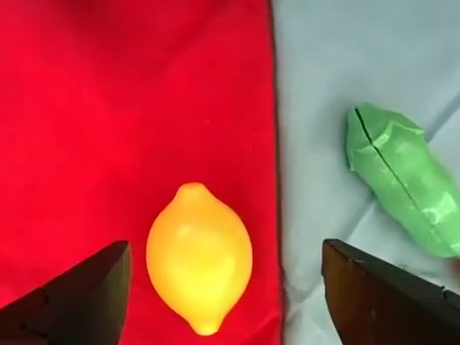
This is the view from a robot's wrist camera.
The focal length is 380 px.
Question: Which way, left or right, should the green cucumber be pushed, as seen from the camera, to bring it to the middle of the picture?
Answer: left

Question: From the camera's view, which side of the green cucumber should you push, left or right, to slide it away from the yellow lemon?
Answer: left

